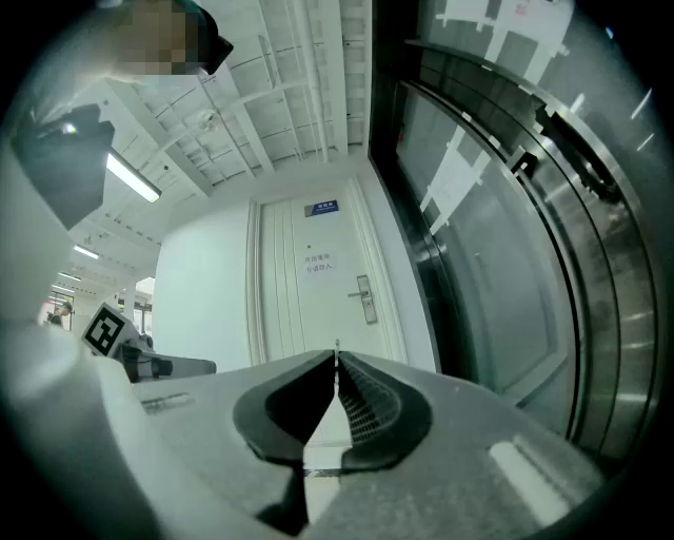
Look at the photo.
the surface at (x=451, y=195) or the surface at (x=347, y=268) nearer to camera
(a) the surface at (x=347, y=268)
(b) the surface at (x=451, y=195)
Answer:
(b)
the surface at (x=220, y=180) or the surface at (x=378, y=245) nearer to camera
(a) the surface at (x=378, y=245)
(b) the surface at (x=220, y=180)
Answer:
(a)
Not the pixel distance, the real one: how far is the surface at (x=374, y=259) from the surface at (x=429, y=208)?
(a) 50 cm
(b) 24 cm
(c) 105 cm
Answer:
(a)
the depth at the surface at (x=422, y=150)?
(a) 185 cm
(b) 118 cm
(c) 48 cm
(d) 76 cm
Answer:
(d)
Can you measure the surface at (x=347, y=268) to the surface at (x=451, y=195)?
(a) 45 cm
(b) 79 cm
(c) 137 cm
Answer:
(b)
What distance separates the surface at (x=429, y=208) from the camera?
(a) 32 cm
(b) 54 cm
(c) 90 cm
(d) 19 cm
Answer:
(c)
